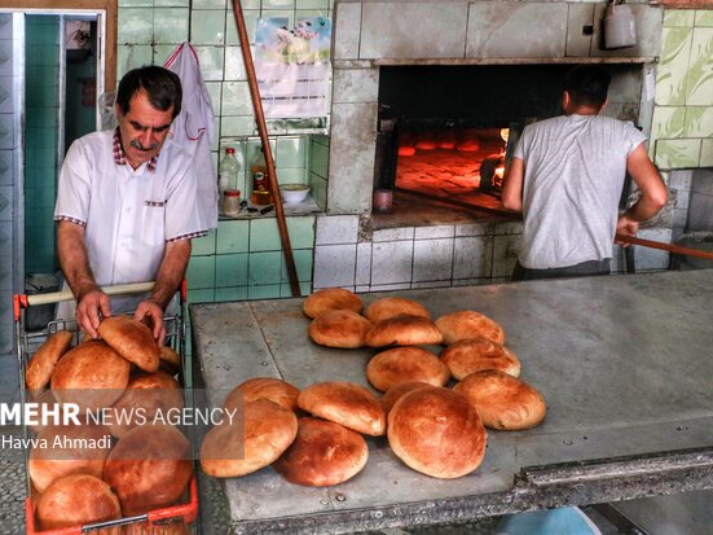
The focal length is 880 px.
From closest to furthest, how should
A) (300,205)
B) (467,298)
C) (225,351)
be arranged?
(225,351) < (467,298) < (300,205)

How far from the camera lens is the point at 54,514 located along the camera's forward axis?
1.97 metres

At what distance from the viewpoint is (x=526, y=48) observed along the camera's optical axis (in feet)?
16.3

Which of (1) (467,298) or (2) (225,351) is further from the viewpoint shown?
(1) (467,298)

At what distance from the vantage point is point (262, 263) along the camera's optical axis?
4.93m

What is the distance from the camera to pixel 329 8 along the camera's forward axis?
4625mm

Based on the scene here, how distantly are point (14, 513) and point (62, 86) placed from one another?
3.08 meters

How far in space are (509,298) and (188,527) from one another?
152cm

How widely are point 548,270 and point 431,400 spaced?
2301 millimetres

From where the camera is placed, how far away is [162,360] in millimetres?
2568

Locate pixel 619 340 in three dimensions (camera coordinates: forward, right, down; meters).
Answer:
(2.84, 0.85, 0.23)

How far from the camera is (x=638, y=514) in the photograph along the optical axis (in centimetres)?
279

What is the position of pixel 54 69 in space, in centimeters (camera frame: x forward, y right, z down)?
(595, -204, -134)

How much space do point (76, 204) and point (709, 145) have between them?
13.3 ft

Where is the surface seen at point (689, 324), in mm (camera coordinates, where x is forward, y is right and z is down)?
(3007, 1137, 195)

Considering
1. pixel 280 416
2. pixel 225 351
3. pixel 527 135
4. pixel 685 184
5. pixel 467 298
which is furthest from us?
pixel 685 184

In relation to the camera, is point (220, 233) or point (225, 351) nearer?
point (225, 351)

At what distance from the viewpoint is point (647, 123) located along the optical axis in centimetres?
541

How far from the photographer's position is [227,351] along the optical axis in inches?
103

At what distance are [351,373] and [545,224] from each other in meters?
1.98

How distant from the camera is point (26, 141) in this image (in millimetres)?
6021

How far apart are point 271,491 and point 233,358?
69 cm

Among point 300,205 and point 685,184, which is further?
point 685,184
